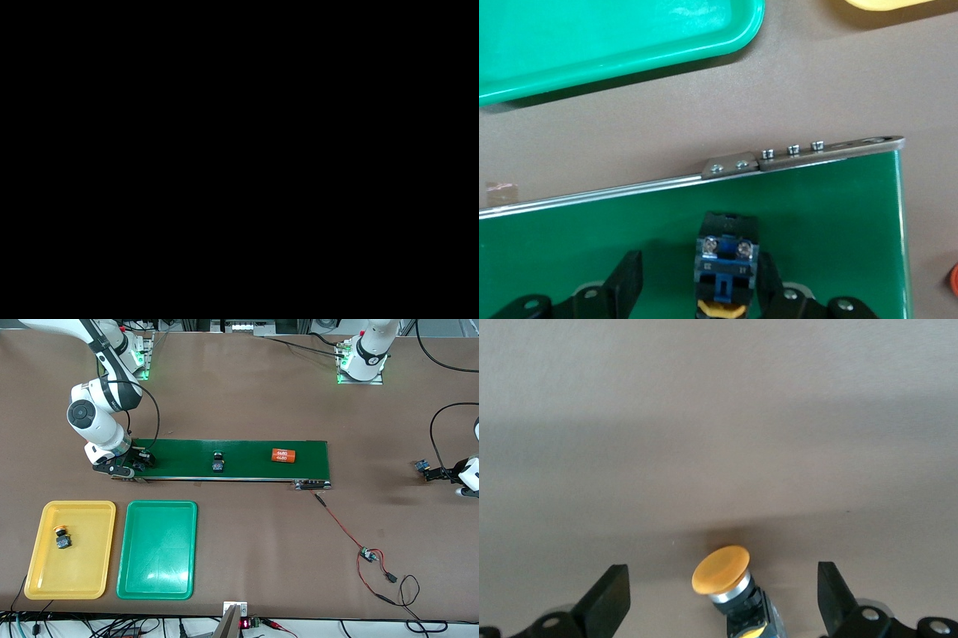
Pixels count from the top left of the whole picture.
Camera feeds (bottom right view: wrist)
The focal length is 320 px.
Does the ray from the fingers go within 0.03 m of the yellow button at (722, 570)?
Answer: yes
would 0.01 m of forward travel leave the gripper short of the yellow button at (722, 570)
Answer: yes
